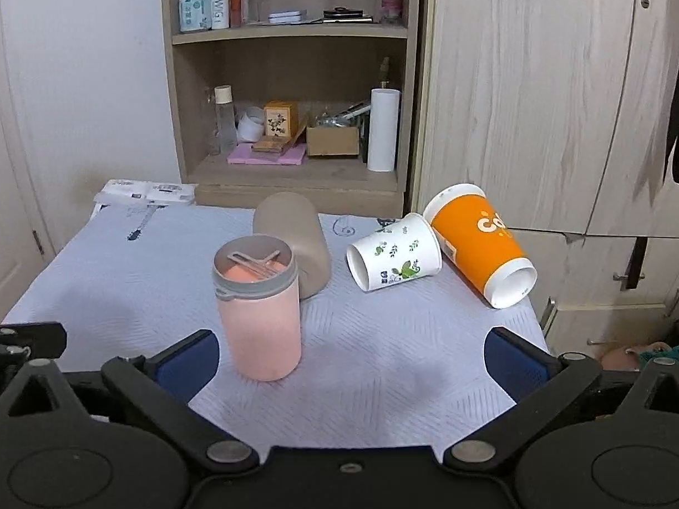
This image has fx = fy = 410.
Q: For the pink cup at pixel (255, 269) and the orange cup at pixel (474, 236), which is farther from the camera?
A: My answer is the orange cup.
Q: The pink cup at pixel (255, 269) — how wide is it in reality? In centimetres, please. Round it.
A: About 6 centimetres.
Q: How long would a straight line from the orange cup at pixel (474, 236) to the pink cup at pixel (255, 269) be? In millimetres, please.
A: It's about 239 millimetres.
